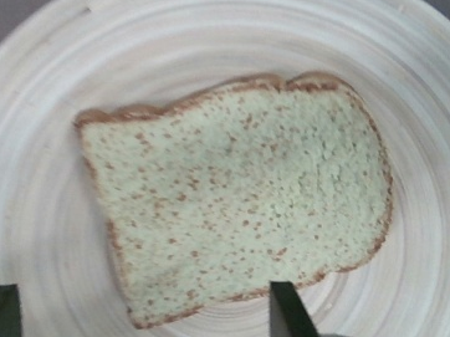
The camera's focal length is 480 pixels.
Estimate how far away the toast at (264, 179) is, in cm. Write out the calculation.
Physical size ~ 14.2 cm
Edge pixels: (106, 223), (384, 147)
Apparent size = sqrt((384 - 106)**2 + (223 - 147)**2) = 288 px
Distance from the camera = focal length * physical size / apparent size = 480 * 14.2 / 288 = 23.7 cm
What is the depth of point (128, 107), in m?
0.237
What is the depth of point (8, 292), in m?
0.144
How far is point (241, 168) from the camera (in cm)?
23.3
